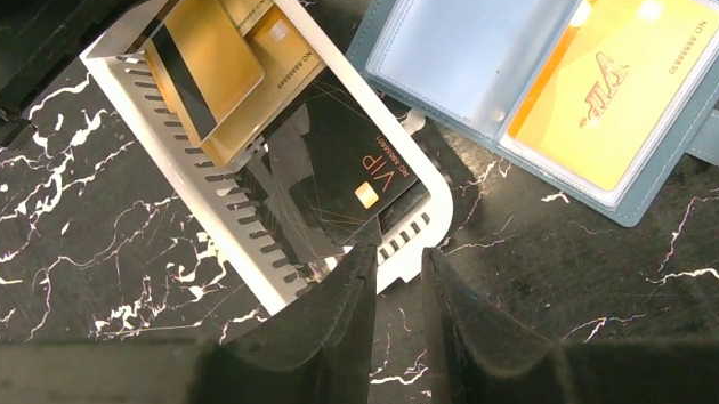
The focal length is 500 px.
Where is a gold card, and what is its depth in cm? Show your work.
Location: (636, 38)
Endpoints: (559, 41), (668, 106)
Size in pixels = √((668 - 559)² + (106 - 41)²) = 127 px
Actual size ≈ 5.4 cm
Distance = focal length · actual size / size in pixels = 500 · 5.4 / 127 = 21.3 cm
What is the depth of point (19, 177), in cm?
33.1
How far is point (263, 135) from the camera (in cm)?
26.3
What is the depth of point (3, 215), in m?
0.338
